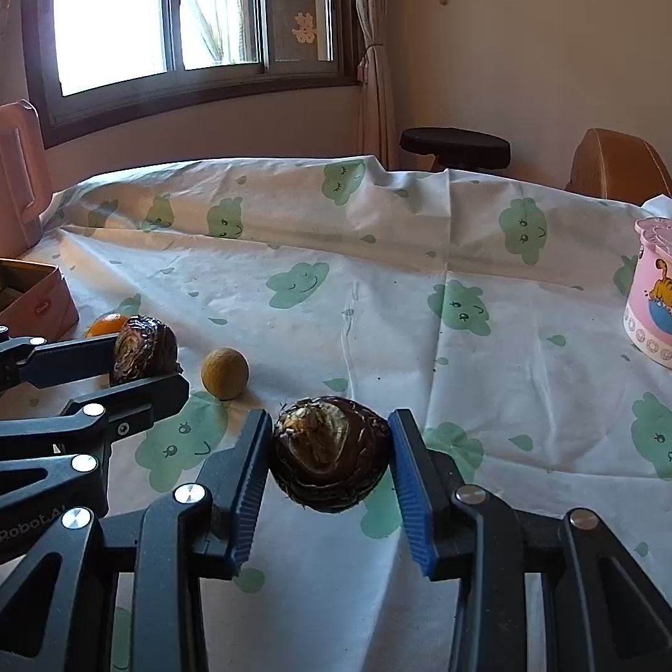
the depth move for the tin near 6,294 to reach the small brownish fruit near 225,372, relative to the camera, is closer
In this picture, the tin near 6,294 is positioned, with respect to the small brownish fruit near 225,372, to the left.
